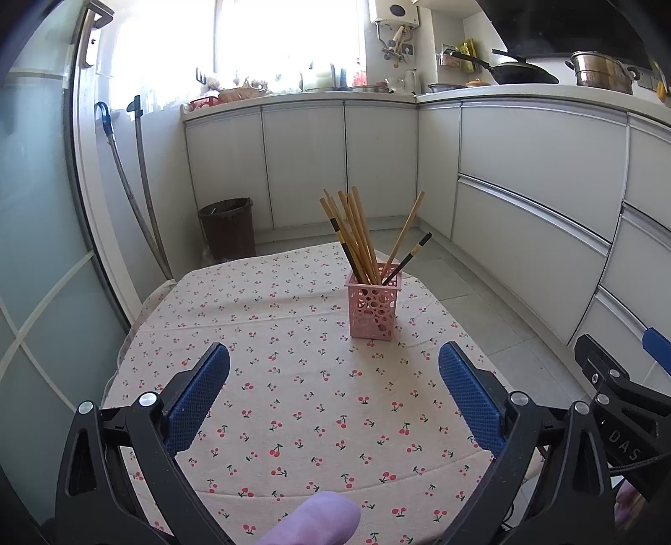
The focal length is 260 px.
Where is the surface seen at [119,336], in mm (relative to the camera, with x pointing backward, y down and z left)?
(-400, 136, 463)

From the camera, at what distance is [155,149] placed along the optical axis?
72.2 centimetres

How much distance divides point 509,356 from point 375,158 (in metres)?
1.091

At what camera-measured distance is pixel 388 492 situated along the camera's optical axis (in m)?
0.191

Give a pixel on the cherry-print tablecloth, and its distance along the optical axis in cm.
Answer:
[294, 377], 33.7 cm

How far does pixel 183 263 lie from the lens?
97.7 cm

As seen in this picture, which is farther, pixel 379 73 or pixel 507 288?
pixel 379 73

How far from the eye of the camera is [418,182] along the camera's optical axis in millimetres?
1321

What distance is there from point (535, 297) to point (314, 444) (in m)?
0.776

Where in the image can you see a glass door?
(38, 252)

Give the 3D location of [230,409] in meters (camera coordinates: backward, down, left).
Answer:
(-0.286, 0.178, 0.138)

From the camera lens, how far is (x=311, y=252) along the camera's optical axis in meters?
0.659

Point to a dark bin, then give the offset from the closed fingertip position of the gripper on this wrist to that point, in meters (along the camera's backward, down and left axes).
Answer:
(229, 229), offset (-0.877, -0.221, 0.443)

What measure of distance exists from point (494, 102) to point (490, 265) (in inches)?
23.96

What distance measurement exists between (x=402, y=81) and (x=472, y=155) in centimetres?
100.6

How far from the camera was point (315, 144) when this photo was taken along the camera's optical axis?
115.2 cm

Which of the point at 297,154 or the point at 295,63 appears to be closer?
the point at 297,154

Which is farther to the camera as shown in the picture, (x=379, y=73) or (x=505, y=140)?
(x=379, y=73)

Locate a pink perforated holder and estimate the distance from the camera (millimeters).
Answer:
(372,305), 365 millimeters

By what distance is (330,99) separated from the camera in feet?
3.434

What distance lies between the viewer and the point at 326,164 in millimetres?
1216
